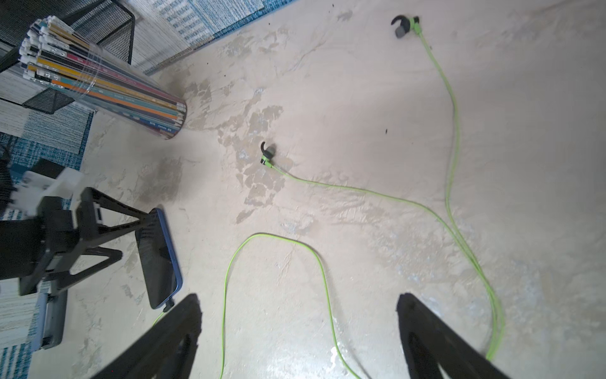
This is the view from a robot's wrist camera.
EE-frame vertical error the earbud @ 402,29 (m; count down as positive): -0.13
fingertip plane to the earbud @ 402,29 (m): 0.25
